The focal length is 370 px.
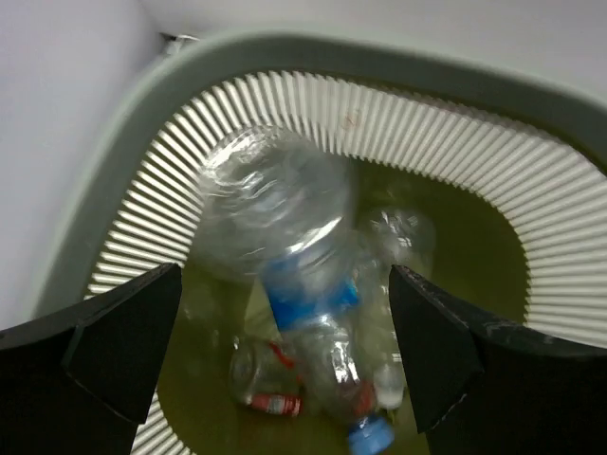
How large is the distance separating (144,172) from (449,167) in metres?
0.18

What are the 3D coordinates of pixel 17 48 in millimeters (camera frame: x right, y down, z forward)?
(-267, -175, 353)

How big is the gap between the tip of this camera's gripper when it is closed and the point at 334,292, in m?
0.17

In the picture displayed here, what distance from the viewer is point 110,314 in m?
0.10

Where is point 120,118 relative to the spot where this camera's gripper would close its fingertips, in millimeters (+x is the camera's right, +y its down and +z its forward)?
(-71, -65, 11)

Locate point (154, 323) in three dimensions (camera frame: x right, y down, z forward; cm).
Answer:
(-4.7, 3.1, 12.3)

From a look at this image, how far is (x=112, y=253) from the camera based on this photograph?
182mm

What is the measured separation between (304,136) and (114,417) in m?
0.19

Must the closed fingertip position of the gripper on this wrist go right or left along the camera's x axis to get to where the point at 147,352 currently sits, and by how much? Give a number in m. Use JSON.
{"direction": "left", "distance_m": 0.042}

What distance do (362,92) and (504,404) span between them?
160mm

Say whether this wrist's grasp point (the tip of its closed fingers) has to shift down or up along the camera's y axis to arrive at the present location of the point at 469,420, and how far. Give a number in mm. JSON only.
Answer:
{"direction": "down", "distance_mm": 24}

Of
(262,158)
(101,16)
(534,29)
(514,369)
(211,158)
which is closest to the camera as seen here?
(514,369)

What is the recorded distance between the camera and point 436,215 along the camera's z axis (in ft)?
0.95

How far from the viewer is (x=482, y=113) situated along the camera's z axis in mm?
174

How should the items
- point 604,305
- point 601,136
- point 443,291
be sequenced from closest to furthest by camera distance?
1. point 443,291
2. point 601,136
3. point 604,305

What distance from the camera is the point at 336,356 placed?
1.011 ft

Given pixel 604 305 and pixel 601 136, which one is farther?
pixel 604 305

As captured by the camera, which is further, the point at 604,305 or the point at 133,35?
the point at 133,35

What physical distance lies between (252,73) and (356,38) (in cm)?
5.3

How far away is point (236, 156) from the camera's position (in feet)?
0.79

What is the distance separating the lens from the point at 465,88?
6.49 inches

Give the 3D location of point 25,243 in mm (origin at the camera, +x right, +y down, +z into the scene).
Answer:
(-319, 14, 434)

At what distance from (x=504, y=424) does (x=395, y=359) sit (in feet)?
1.02

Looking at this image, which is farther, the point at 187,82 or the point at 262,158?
the point at 262,158

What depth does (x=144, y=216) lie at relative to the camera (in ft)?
0.64

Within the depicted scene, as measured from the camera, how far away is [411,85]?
0.17m

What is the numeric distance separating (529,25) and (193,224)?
32.4cm
